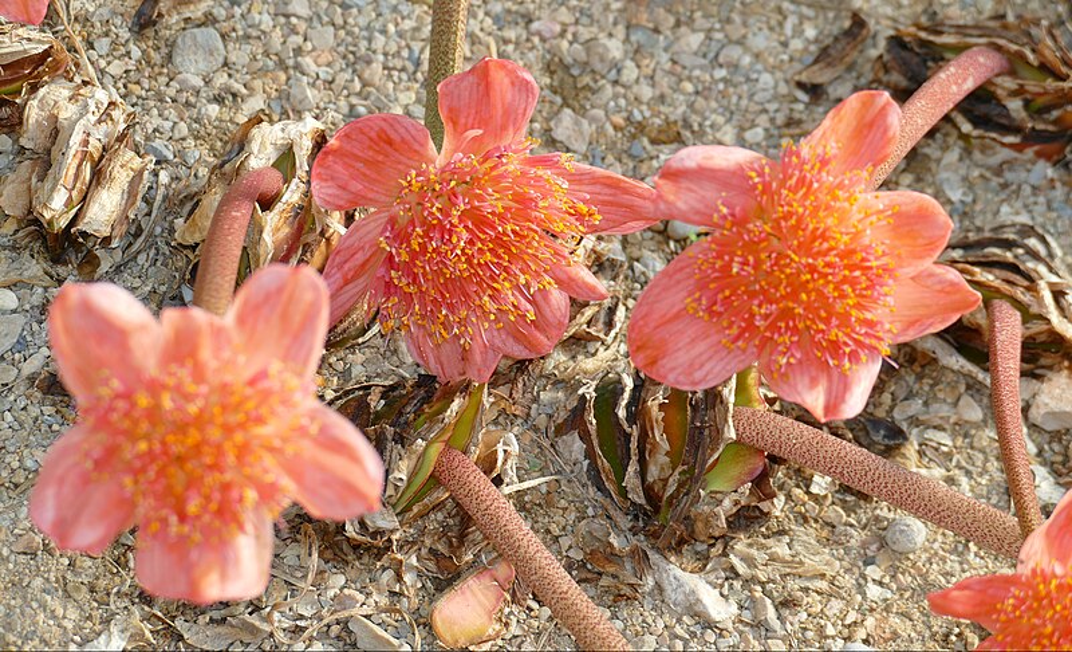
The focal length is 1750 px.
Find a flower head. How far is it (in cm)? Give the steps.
Position in the image: (198, 432)
Opposite edges: (38, 480), (316, 400)
Size in the image = √((316 - 38)² + (480 - 400)²) = 289 px
True size ≈ 5.5 cm
Depth = focal length · true size / size in the image = 1750 · 5.5 / 289 = 33.3 cm
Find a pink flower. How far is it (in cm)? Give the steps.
Position in the image: (797, 266)
Opposite edges: (631, 349), (931, 199)
Size in the image = √((931 - 631)² + (349 - 199)²) = 335 px
True size ≈ 7.4 cm
Depth = focal length · true size / size in the image = 1750 · 7.4 / 335 = 38.7 cm
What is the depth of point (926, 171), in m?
0.496
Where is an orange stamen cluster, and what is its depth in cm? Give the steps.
Position in the image: (197, 448)
Opposite edges: (87, 451), (310, 432)
Size in the image = √((310 - 87)² + (451 - 432)²) = 224 px
True size ≈ 4.2 cm
Depth = focal length · true size / size in the image = 1750 · 4.2 / 224 = 32.8 cm
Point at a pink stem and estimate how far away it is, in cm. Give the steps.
Position in the image: (878, 478)
Opposite edges: (733, 413), (1023, 542)
Size in the image = √((1023 - 733)² + (542 - 413)²) = 317 px
True size ≈ 7.2 cm
Depth = focal length · true size / size in the image = 1750 · 7.2 / 317 = 39.7 cm
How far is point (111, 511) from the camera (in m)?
0.332
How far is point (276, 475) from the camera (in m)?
0.333
